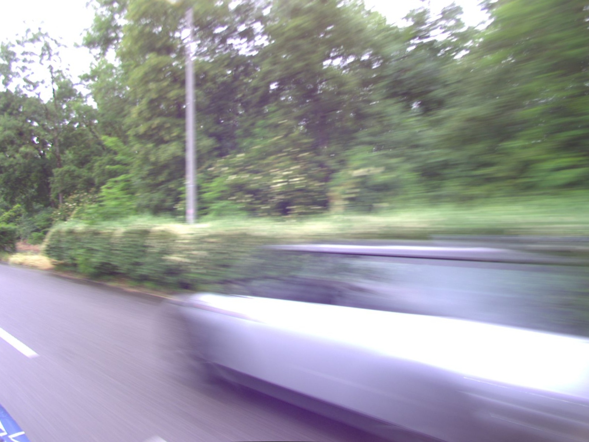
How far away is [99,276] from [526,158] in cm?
1253

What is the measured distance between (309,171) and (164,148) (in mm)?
7624

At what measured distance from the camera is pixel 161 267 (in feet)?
27.2

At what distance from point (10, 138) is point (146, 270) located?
88.0ft

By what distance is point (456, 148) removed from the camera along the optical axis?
1144 cm

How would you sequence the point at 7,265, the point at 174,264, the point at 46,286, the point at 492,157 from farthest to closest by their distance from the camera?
the point at 7,265
the point at 492,157
the point at 46,286
the point at 174,264

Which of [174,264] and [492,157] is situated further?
[492,157]

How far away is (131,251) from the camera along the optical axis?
353 inches

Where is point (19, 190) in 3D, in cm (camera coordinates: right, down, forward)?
(-2771, -295, 3577)

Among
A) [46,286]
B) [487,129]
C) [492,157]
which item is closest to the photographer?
[46,286]

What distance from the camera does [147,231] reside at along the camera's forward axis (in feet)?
27.7

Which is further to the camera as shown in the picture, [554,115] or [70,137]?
[70,137]

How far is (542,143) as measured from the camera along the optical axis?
33.3 ft

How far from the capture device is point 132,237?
8.80 metres

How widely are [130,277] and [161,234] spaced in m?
2.90

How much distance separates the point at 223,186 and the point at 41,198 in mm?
30703

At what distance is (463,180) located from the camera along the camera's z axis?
1065 centimetres

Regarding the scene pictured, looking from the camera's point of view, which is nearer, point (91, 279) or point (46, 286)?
point (46, 286)

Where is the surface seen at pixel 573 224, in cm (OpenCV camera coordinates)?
(267, 3, 364)

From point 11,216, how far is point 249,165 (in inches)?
1484

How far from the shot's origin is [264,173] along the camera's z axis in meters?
18.6

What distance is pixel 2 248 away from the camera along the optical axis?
1786 centimetres

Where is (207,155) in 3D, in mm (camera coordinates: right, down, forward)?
(-4363, -3164, 18185)
